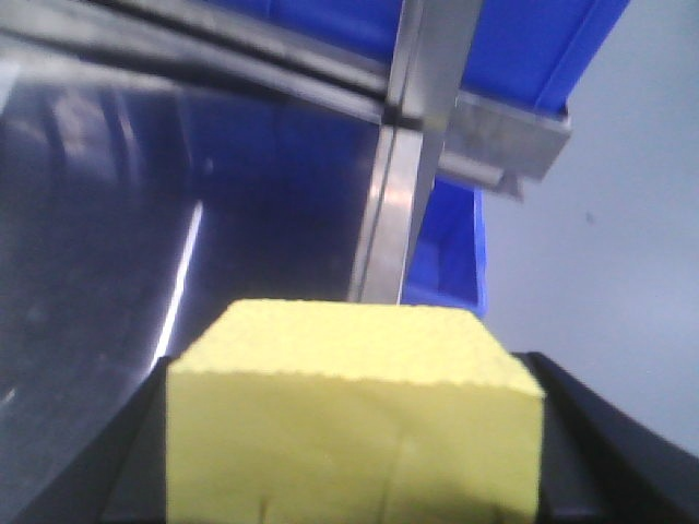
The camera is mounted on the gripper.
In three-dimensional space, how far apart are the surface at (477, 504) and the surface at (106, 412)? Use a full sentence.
The Euclidean distance from the surface at (477, 504) to the surface at (106, 412) measures 252 millimeters.
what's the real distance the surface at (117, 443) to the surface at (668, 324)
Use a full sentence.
The distance separating the surface at (117, 443) and the surface at (668, 324) is roughly 1459 millimeters.
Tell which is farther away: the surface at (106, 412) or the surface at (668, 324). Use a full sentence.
Of the surface at (106, 412) and the surface at (668, 324), the more remote from the camera is the surface at (668, 324).
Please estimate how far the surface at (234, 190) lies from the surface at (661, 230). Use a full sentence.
The vector from the surface at (234, 190) to the surface at (661, 230) has a length of 1500 millimeters.
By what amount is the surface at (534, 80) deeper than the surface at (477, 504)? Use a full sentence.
Taking the surface at (477, 504) as the reference, the surface at (534, 80) is farther away by 458 millimeters.
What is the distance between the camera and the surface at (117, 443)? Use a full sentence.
Looking through the camera, the surface at (117, 443) is about 85 millimeters away.
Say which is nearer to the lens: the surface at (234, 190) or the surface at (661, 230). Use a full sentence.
Between the surface at (234, 190) and the surface at (661, 230), the one more in the foreground is the surface at (234, 190).
